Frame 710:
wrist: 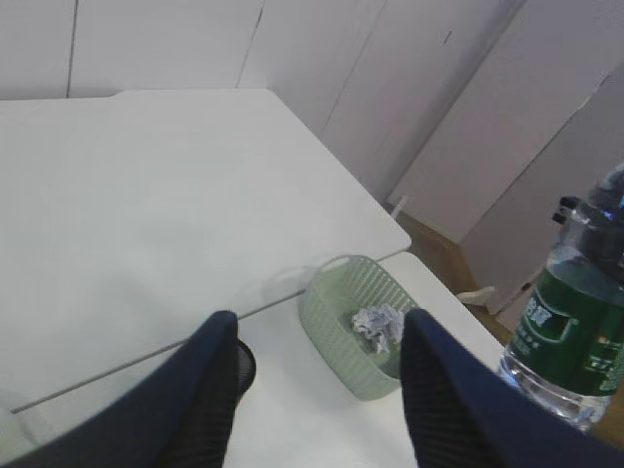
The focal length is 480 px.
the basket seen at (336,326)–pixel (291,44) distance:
81.6 cm
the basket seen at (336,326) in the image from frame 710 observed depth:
68.4 cm
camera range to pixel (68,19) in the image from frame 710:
86.0 cm
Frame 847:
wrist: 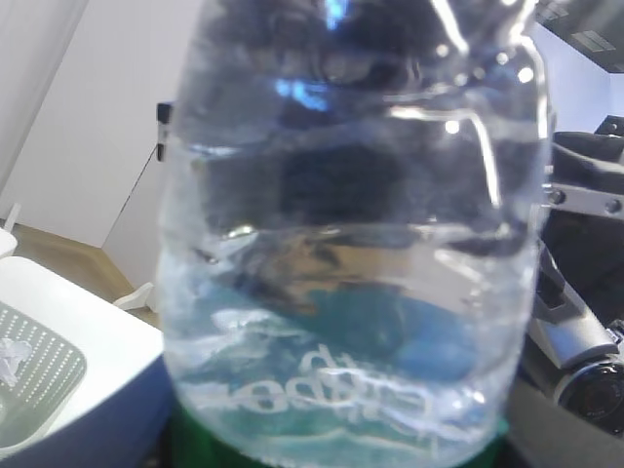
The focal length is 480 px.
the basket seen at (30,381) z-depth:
50.4 cm
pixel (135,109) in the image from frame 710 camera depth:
101.1 cm
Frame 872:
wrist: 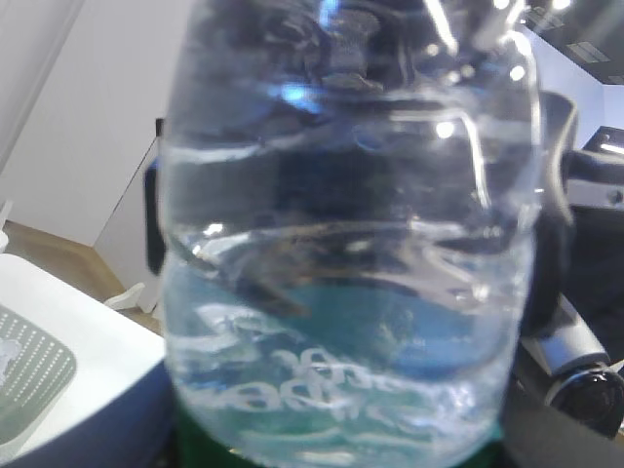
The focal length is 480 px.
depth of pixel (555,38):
216.0 cm
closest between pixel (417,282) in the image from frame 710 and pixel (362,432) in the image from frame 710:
pixel (362,432) in the image from frame 710
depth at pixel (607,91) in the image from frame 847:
203.5 cm
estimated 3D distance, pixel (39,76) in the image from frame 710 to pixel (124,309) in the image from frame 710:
52.2 cm
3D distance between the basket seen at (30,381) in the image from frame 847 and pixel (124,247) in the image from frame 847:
152.9 cm
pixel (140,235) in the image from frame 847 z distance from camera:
191.1 cm
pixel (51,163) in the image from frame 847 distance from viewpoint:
175.6 cm
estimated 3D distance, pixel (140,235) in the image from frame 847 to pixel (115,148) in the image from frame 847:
35.3 cm
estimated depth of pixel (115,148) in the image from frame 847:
178.1 cm
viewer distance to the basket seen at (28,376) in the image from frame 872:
50.1 cm
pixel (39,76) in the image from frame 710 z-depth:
90.6 cm
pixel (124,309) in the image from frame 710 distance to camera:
66.8 cm
